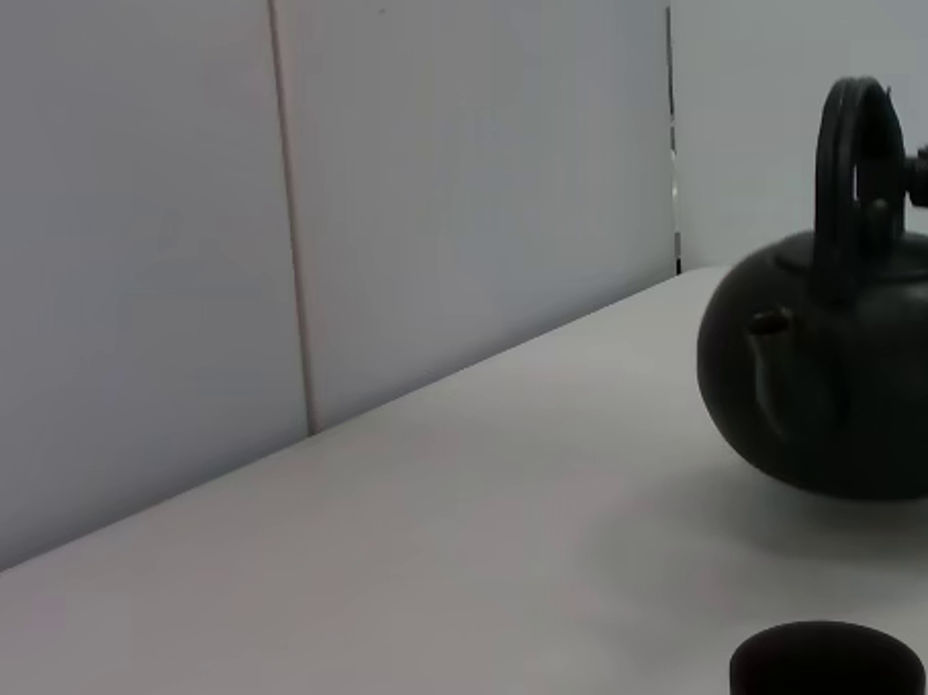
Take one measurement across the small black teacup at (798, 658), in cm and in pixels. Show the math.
Physical size ≈ 4.9 cm
Edges: (730, 658), (918, 658)
Size in pixels = 918 - 730 = 188 px
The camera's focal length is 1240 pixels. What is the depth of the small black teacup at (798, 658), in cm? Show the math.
Depth = focal length × physical size / size in pixels = 1240 × 4.9 / 188 = 32.3 cm
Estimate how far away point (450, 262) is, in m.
0.72
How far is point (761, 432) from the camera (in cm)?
44.2
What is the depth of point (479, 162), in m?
0.74
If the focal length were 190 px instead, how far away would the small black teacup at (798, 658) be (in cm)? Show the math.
Depth = focal length × physical size / size in pixels = 190 × 4.9 / 188 = 5.0 cm
